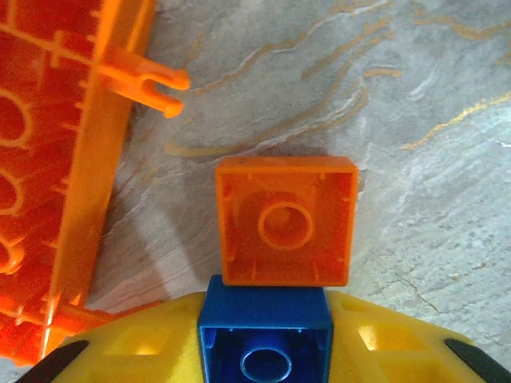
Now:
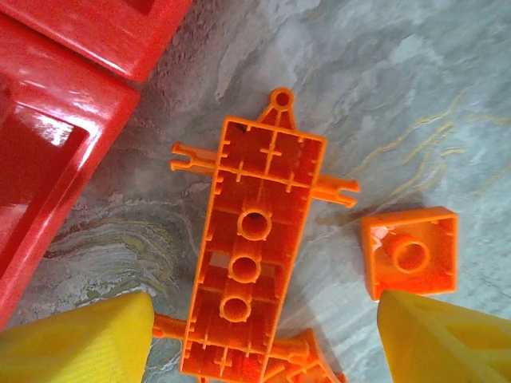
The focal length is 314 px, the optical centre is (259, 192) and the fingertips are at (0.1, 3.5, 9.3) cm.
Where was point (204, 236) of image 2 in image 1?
out of view
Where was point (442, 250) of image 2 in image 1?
[336, 224]
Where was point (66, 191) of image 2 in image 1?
out of view
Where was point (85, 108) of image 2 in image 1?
out of view
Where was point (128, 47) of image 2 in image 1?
out of view
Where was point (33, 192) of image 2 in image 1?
out of view
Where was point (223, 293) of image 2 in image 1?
out of view
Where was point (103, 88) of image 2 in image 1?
out of view
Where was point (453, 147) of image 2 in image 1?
[384, 64]
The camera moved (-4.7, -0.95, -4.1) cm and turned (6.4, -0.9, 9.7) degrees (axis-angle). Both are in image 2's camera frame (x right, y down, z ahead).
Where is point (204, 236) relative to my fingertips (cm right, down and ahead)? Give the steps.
Match in image 1: out of view, so can't triangulate
Estimated depth ≈ 10.2 cm
Right of the camera = (x − centre x) × depth ÷ focal length = (204 − 259) × 10.2 ÷ 314 = -1.8 cm
Down from the camera = (y − centre y) × depth ÷ focal length = (236 − 192) × 10.2 ÷ 314 = 1.4 cm
Offset = (right, down, depth) − fingertips = (-1.8, 1.4, 10.2) − (0.1, 3.5, 9.3) = (-1.9, -2.1, 0.9) cm
Would closing now pinch that exact spot? no
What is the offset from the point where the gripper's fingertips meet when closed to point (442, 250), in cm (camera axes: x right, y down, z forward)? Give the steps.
Match in image 1: (336, 224)
Lens distortion: small
Corrected for the turn = (336, 224) rotated by (-6.4, 0.9, -9.7) degrees = (350, 246)
Parallax in x = 350 − 442 = -92 px
Pixels from centre = 350 − 259 = 91 px
Depth = (focal length × move right − pixels from centre × move ahead) ÷ parallax = (314 × (-4.7) − 91 × (-4.1)) ÷ (-92) = (-1475.8 − (-373.1)) ÷ (-92) = -1102.7 ÷ (-92) = 12.0 cm
Right of the camera = (x − centre x) × depth ÷ focal length = (442 − 259) × 12.0 ÷ 314 = 7.0 cm
Down from the camera = (y − centre y) × depth ÷ focal length = (250 − 192) × 12.0 ÷ 314 = 2.2 cm
Offset = (right, down, depth) − fingertips = (7.0, 2.2, 12.0) − (0.1, 3.5, 9.3) = (6.9, -1.3, 2.7) cm
Would closing now pinch that exact spot? no
